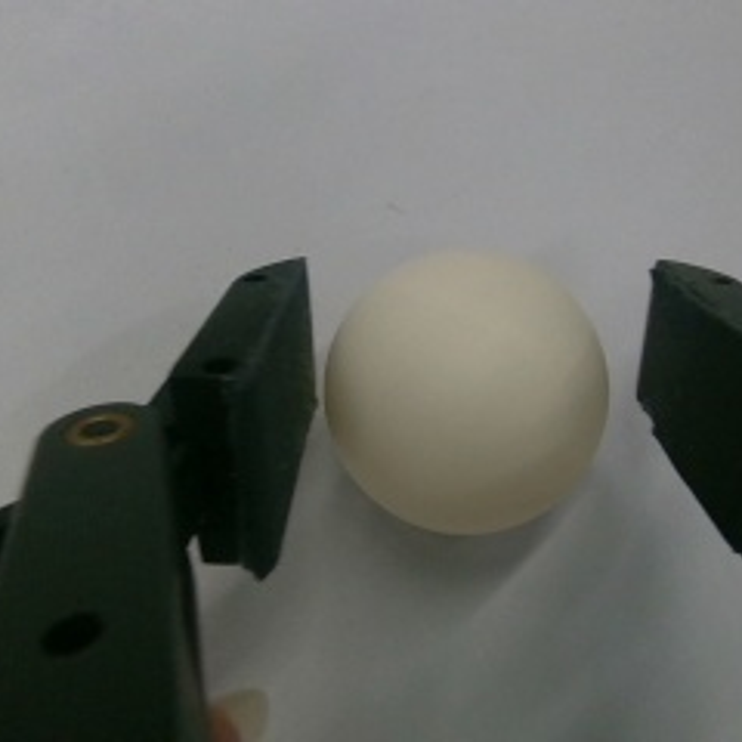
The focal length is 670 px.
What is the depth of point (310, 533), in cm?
10.6
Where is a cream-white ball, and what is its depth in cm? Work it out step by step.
Pixel: (468, 391)
Opposite edges: (323, 392), (607, 392)
Apparent size = 607 − 323 = 284 px
Real size ≈ 3.5 cm
Depth = focal length × real size / apparent size = 670 × 3.5 / 284 = 8.3 cm
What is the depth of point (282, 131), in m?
0.133
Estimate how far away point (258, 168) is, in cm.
12.9
